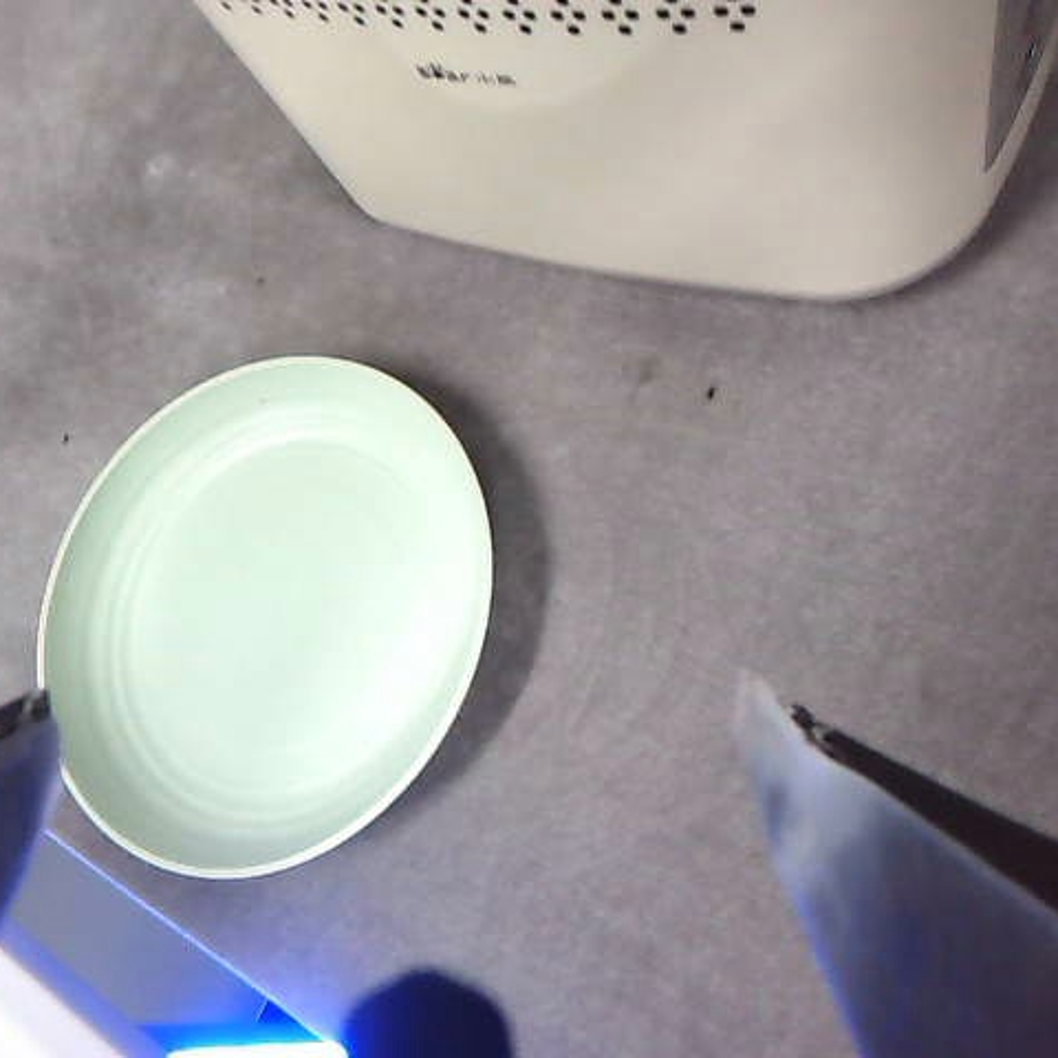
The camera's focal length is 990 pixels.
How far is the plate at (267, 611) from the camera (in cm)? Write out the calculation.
Physical size ≈ 19.7 cm
Opposite edges: (143, 858), (385, 375)
Apparent size = √((385 − 143)² + (858 − 375)²) = 540 px
Depth = focal length × physical size ÷ apparent size = 990 × 19.7 ÷ 540 = 36.1 cm
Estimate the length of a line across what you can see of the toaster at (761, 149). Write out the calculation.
Physical size ≈ 23.0 cm
Opposite edges: (316, 149), (1017, 149)
Apparent size = 1017 − 316 = 701 px
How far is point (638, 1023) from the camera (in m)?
0.29
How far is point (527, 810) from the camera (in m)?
0.33
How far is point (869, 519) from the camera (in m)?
0.31
